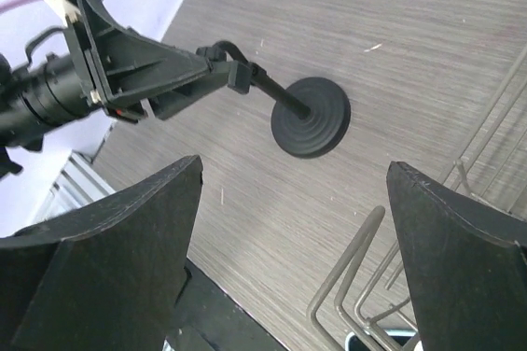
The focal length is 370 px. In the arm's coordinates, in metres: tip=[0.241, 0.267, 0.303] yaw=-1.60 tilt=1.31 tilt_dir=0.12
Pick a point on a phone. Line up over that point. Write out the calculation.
Phone: at (401, 336)
Going straight down, the gripper lands at: (426, 239)
Error right in the image ≈ -0.033 m
Error up in the image ≈ -0.091 m
Image right, in the arm's axes = (cos(yaw), sin(yaw)) = (cos(-1.60), sin(-1.60)) = (-0.029, -1.000)
Image up, in the arm's axes = (-sin(yaw), cos(yaw)) = (1.000, -0.029)
Move = error right × image right + error up × image up = -0.033 × (-0.029, -1.000) + (-0.091) × (1.000, -0.029) = (-0.090, 0.036) m
Target = tip + move = (0.241, 0.267) + (-0.090, 0.036) = (0.151, 0.303) m
Distance to move = √((-0.090)² + 0.036²) = 0.097 m
Lined up already (within 0.02 m)? 0.097 ≥ 0.02, so no
